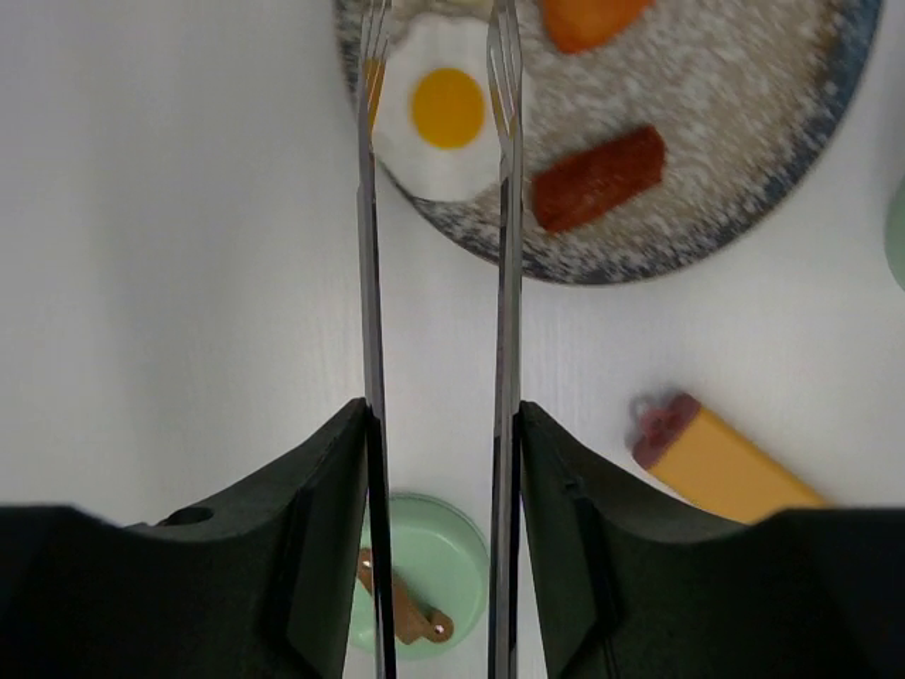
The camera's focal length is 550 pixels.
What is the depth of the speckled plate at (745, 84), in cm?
28.7
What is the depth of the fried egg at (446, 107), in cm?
28.2
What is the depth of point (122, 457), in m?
0.338
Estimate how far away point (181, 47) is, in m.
0.285
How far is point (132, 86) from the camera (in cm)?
28.9
